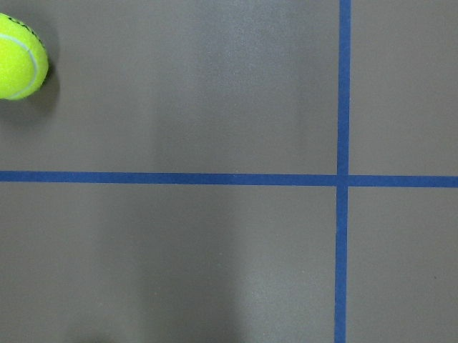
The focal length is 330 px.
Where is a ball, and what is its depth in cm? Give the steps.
Pixel: (24, 64)
Opposite edges: (24, 23), (24, 97)
Apparent size = 97 - 23 = 74 px
Actual size ≈ 5.9 cm
Distance = focal length × actual size / apparent size = 330 × 5.9 / 74 = 26.3 cm
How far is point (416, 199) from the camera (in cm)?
29.1
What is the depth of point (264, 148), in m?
0.298
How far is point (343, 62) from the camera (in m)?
0.294
